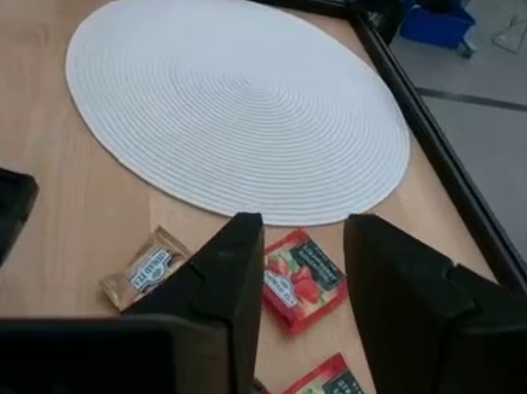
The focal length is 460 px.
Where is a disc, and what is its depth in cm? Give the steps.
Location: (242, 100)
Endpoints: (66, 61), (408, 155)
Apparent span = √((408 - 66)² + (155 - 61)²) = 355 px
Real span ≈ 35.6 cm
Distance = focal length · real span / apparent span = 460 · 35.6 / 355 = 46.1 cm
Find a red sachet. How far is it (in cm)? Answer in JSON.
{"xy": [299, 283], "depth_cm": 33.3}
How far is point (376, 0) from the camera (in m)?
0.674
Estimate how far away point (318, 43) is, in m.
0.604
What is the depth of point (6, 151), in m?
0.345
